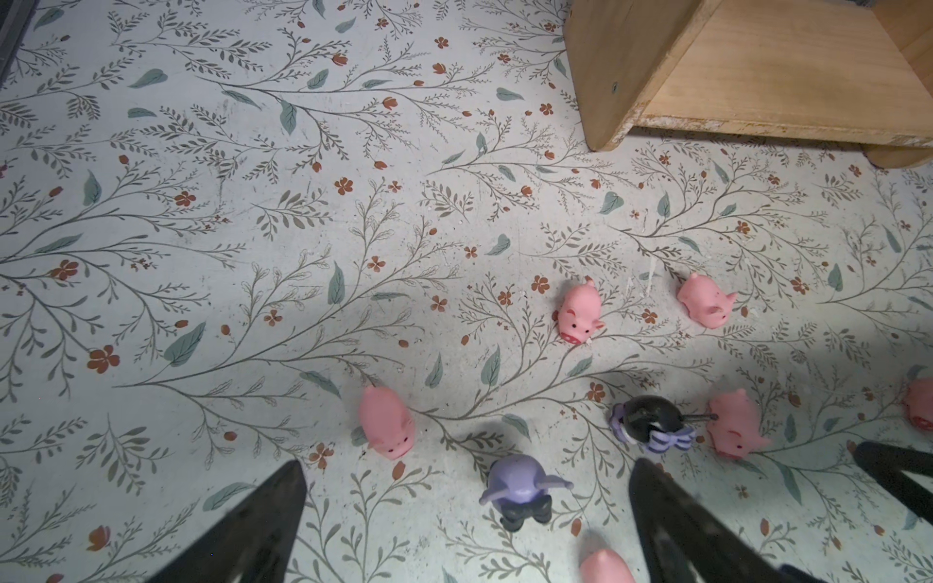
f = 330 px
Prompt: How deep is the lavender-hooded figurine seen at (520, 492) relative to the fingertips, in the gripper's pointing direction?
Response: about 0.06 m

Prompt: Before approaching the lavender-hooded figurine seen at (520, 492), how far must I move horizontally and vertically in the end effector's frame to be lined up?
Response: right 0.03 m, then down 0.10 m

